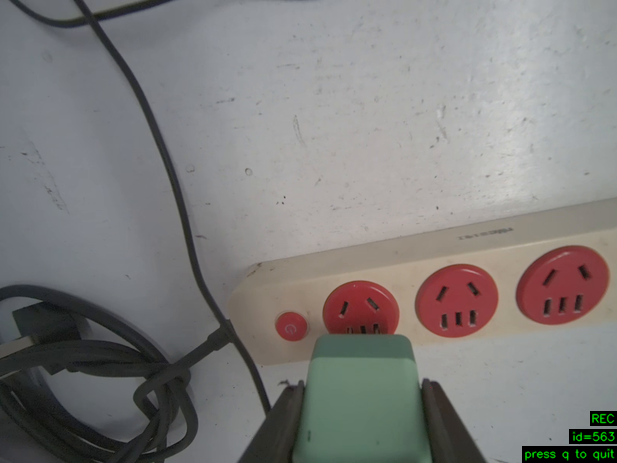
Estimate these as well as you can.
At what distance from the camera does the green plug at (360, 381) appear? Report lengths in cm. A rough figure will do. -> 8cm
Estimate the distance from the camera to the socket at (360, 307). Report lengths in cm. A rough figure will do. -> 12cm
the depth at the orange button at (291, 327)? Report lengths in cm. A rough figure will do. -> 13cm
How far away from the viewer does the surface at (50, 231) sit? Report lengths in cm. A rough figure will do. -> 17cm
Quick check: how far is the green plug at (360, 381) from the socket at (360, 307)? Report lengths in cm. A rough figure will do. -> 4cm
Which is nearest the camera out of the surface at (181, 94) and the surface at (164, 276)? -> The surface at (181, 94)
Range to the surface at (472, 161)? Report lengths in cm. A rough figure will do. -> 12cm
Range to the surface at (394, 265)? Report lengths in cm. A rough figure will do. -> 11cm
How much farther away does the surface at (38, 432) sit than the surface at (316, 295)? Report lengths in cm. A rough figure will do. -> 8cm
